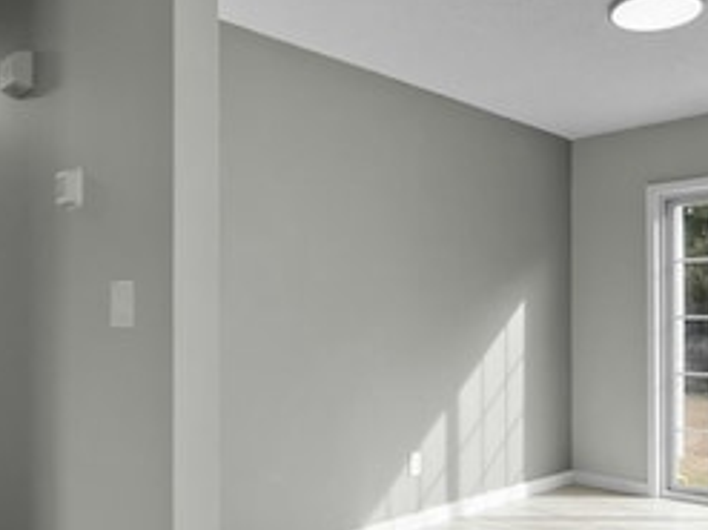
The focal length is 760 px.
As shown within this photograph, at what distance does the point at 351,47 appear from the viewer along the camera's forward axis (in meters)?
3.72

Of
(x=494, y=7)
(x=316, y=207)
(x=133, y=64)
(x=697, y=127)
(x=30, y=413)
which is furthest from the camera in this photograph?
(x=697, y=127)

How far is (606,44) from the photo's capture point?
352 cm

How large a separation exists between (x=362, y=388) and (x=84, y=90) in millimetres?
2082

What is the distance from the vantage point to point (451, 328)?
172 inches

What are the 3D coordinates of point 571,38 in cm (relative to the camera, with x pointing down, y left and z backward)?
(-103, -103, -348)

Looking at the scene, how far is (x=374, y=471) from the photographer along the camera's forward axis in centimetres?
391

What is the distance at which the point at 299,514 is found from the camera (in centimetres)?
360

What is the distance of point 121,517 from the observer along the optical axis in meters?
2.10

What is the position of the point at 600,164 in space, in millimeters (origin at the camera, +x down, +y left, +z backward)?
(-682, -1729, -5115)

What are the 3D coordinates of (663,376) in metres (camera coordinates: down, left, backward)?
(0.73, -2.04, -4.70)

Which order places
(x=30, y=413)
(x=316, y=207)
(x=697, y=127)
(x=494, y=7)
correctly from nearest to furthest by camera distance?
(x=30, y=413) → (x=494, y=7) → (x=316, y=207) → (x=697, y=127)

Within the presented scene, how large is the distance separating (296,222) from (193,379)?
1831 mm

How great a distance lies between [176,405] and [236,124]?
6.20ft

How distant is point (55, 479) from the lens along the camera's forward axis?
2458mm

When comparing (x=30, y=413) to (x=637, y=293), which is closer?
(x=30, y=413)

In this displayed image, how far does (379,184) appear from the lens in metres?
4.08

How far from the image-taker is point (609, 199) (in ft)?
16.5

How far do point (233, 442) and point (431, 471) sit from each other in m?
1.31

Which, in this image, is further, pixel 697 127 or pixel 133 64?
pixel 697 127

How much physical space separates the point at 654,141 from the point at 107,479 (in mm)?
3998

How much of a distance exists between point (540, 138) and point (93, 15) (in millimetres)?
3400

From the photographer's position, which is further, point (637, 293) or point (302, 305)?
point (637, 293)
